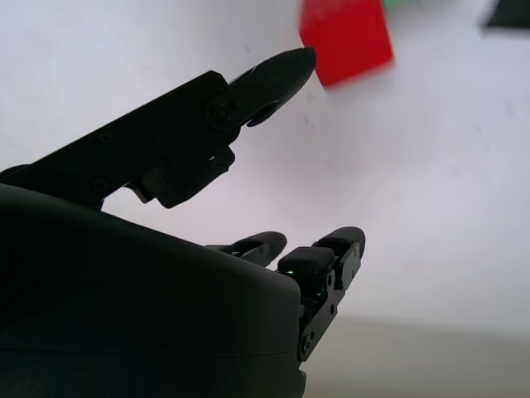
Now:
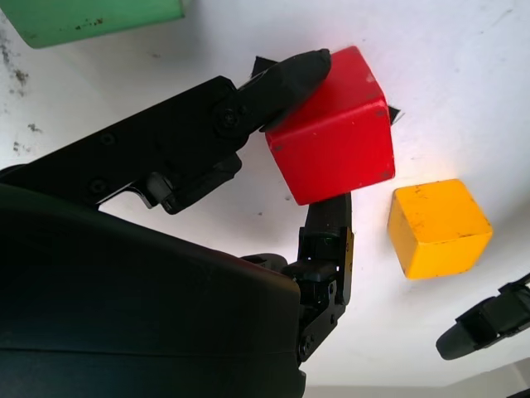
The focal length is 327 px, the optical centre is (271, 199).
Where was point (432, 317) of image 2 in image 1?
out of view
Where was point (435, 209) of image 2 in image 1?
out of view
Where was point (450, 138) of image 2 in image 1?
out of view
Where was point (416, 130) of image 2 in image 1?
out of view
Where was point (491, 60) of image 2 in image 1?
out of view
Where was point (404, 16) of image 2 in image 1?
out of view
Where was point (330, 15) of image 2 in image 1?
out of view
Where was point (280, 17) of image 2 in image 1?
out of view
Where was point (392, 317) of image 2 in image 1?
out of view
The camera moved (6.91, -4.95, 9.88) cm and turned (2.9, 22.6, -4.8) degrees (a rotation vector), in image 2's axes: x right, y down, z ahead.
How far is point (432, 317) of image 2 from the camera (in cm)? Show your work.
Match in image 1: out of view, so can't triangulate
Depth ≈ 43.9 cm
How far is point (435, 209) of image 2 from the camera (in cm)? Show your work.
Match in image 1: out of view, so can't triangulate
Depth ≈ 21.5 cm
